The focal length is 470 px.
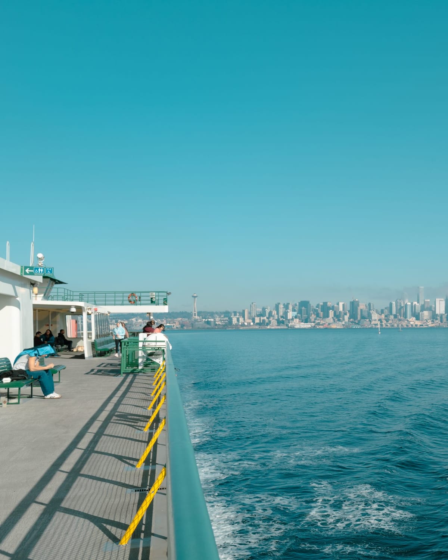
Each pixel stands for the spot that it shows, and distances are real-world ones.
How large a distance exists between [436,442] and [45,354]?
1435 centimetres

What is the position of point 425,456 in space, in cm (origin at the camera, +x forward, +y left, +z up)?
(1566, -677, -593)

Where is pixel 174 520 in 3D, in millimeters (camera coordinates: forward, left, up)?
(1742, 186, -896)

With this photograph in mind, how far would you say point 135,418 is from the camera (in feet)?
30.0

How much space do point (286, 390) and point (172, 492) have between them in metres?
30.3

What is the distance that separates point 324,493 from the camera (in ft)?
40.1

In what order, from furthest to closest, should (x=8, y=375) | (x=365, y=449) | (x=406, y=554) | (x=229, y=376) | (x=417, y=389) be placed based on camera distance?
(x=229, y=376) > (x=417, y=389) > (x=365, y=449) > (x=8, y=375) > (x=406, y=554)

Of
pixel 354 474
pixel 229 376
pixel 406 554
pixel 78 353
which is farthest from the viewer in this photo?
pixel 229 376

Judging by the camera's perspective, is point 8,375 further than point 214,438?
No

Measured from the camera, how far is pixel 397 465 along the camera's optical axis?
14562mm

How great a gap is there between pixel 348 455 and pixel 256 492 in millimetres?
4769

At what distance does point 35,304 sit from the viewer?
23.7 meters

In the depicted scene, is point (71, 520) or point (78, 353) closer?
point (71, 520)

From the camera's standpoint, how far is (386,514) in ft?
36.4

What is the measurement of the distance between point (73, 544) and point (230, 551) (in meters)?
6.17

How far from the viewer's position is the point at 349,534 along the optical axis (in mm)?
10109

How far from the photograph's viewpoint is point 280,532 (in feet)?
33.2

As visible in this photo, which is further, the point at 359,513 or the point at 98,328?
the point at 98,328

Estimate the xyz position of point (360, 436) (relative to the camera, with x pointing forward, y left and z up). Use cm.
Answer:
(1839, -539, -615)

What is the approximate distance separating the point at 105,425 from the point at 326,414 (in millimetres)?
16237

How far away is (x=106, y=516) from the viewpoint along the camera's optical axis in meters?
4.65

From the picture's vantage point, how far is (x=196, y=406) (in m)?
25.0

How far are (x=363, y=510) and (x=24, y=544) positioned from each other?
934 centimetres
